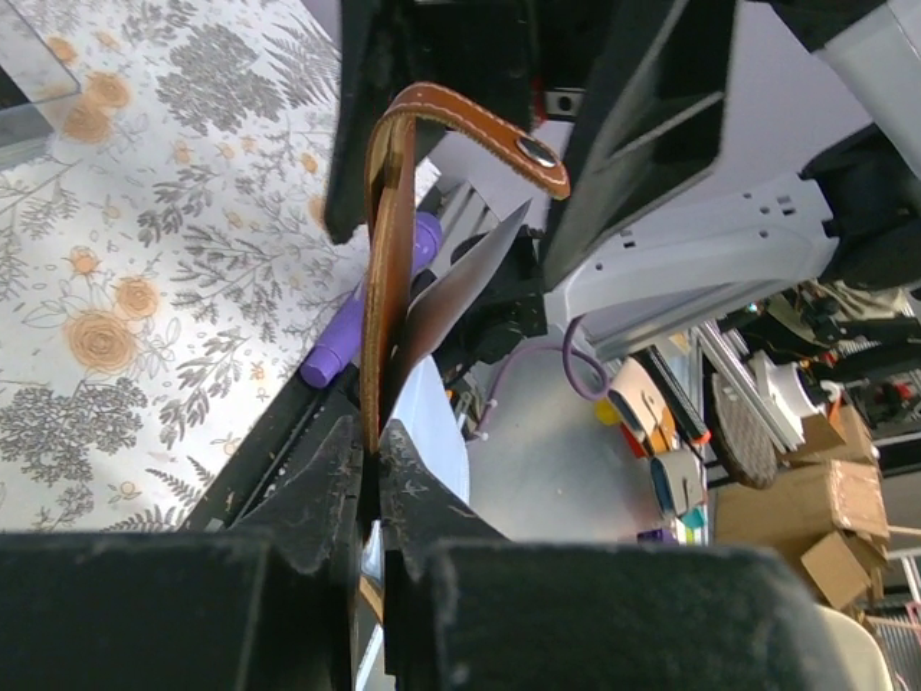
Dragging both straight at the camera, does the purple pen located at (x=336, y=349) reach it after the strap located at (x=390, y=262)?

yes

Suppose we store range-from-camera for the purple pen located at (x=336, y=349) and the strap located at (x=390, y=262). Which gets the maximum of the two ranges, the strap located at (x=390, y=262) or the purple pen located at (x=336, y=349)?

the purple pen

